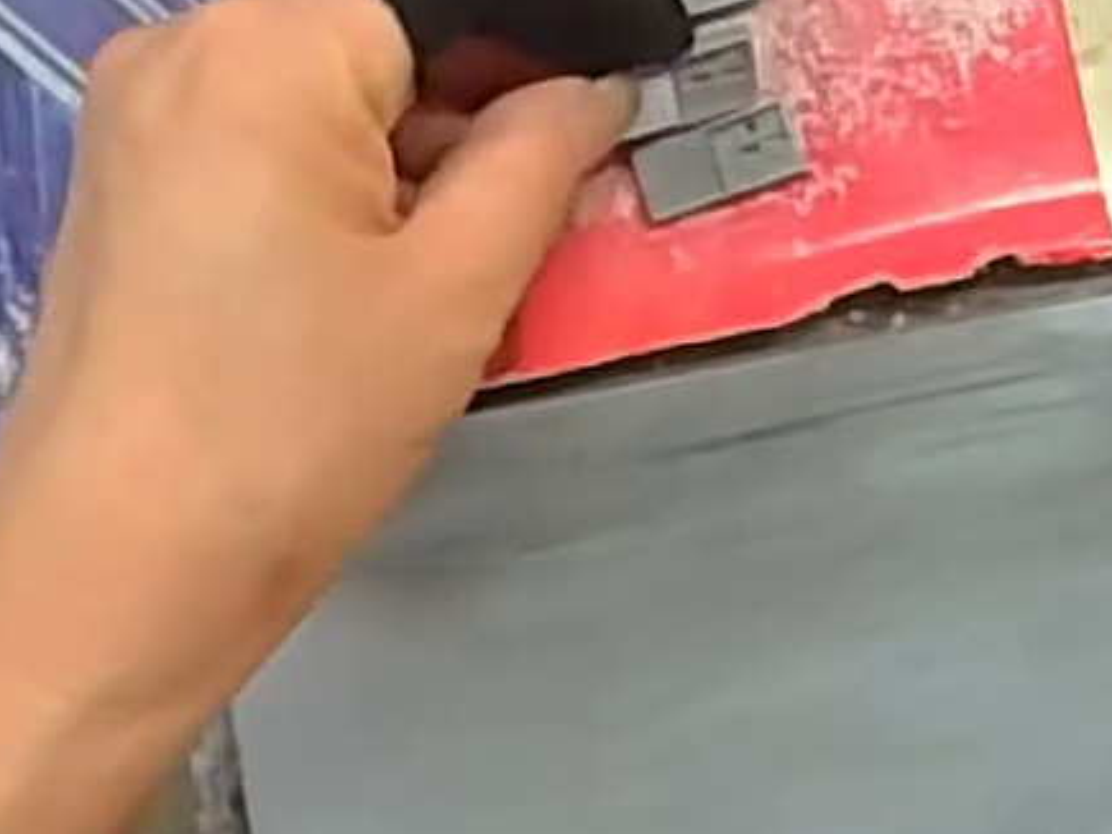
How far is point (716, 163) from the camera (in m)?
0.326
